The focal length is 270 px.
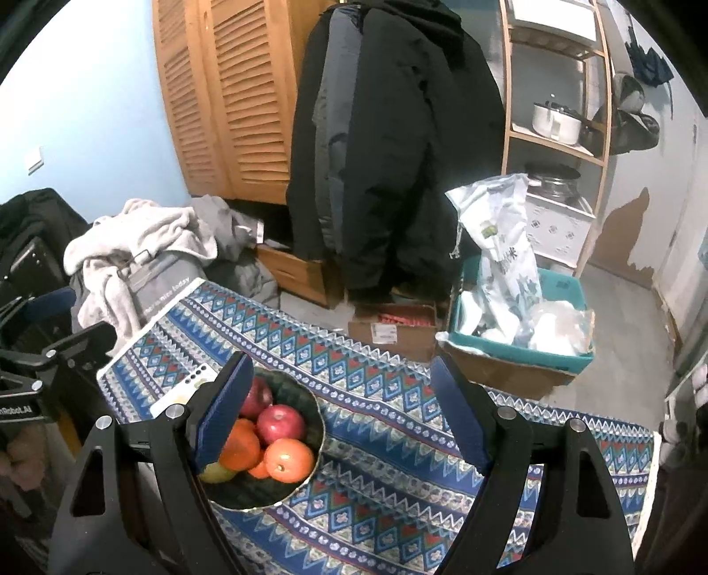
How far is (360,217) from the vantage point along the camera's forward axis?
1.826ft

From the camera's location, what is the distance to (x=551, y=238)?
1.827ft

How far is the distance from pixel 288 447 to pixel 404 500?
17.1 cm

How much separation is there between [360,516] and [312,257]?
2.066 ft

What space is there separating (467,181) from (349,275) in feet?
1.157

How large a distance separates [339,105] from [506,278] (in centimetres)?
49.4

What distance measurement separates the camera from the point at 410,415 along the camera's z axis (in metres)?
0.359

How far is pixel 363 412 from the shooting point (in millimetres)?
374

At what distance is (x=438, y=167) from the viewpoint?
49.9cm

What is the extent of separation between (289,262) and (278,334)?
0.524 meters

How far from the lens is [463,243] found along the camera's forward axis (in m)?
0.587

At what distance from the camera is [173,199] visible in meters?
1.058

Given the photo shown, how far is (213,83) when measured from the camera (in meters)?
0.635

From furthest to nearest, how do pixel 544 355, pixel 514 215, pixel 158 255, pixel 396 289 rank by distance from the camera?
pixel 396 289
pixel 158 255
pixel 514 215
pixel 544 355

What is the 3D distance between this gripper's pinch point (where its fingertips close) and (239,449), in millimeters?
247

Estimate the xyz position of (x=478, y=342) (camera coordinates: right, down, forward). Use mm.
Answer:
(267, 110, 482)

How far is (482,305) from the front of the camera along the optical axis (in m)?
0.555

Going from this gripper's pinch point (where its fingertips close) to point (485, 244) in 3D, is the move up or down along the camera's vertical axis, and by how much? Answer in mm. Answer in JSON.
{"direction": "up", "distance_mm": 117}

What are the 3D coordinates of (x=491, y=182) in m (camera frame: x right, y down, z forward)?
(0.293, -0.204, 0.453)

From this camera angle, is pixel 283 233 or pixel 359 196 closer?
pixel 359 196

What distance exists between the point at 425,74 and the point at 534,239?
0.492 metres

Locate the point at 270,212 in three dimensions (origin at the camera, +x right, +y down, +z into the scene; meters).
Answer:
(-0.304, -0.311, 1.098)

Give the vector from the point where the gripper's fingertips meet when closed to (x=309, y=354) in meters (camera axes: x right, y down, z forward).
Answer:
(-0.060, 0.085, 0.348)

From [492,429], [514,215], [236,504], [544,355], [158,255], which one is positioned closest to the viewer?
[492,429]

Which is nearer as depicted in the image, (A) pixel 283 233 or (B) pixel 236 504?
(B) pixel 236 504

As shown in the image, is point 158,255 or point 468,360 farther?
point 158,255

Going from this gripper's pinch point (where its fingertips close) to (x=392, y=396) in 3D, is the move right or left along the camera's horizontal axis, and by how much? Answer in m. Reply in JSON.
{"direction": "right", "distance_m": 0.073}
